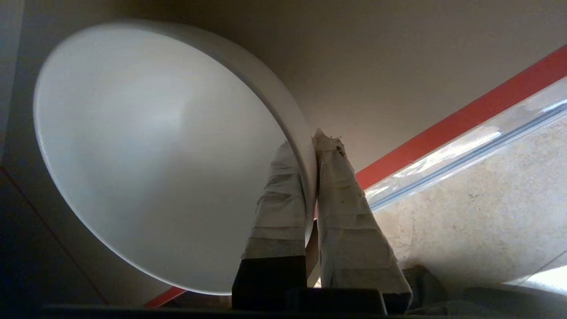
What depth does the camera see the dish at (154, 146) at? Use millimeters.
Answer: 158
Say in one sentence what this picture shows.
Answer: A close-up view of a taped two-finger gripper pinching the edge of a white dish in a dimly lit space.
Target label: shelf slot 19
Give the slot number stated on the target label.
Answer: Slot 19
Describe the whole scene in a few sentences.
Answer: A gripper with two fingers wrapped in pale, worn tape is holding the rim of a round white bowl or plate. Behind it are a shadowy brownish surface and a diagonal red strip. On the right, a shiny clear or metallic edge borders a pale, speckled surface lit by patches of bright light.
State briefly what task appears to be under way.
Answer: The gripper seems to be picking up or moving a white dish.
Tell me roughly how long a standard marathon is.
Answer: About 42.2 kilometres
